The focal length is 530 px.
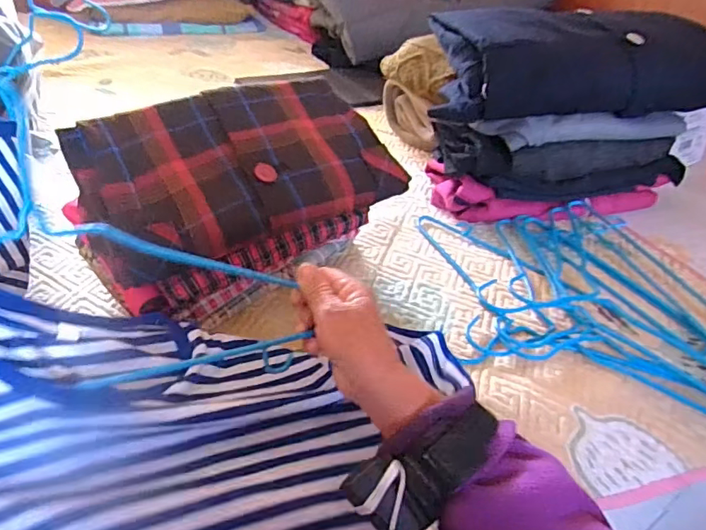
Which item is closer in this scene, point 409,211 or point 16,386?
point 16,386

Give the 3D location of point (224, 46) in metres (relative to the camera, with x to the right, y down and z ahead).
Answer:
(-0.374, -0.622, 1.487)

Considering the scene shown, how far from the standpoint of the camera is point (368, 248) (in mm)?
696

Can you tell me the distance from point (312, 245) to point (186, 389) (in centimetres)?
19.2

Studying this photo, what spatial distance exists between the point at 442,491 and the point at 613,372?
0.290 meters

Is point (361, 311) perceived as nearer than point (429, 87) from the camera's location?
Yes

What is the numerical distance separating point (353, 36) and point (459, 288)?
870 millimetres

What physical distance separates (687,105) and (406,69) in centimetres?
40.7

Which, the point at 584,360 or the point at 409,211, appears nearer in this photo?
the point at 584,360

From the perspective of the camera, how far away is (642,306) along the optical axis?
25.49 inches

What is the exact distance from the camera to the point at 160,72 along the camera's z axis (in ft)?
4.056

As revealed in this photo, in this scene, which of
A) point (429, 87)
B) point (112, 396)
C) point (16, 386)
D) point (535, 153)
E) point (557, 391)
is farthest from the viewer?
point (429, 87)

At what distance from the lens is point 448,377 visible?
48.1 cm

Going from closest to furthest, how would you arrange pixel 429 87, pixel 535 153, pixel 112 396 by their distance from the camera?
pixel 112 396 → pixel 535 153 → pixel 429 87

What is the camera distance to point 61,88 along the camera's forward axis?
104.7cm

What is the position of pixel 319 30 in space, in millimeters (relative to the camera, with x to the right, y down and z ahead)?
(-98, -625, 1432)

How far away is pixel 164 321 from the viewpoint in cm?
46.0

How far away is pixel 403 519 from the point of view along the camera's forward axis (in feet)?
1.099

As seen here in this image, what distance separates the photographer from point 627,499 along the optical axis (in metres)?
0.485

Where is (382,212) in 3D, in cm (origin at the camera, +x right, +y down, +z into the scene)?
(3.9, -7.7, 78.9)

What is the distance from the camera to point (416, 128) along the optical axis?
0.982 meters

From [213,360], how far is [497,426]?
0.743ft

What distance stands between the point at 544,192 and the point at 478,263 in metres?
0.166
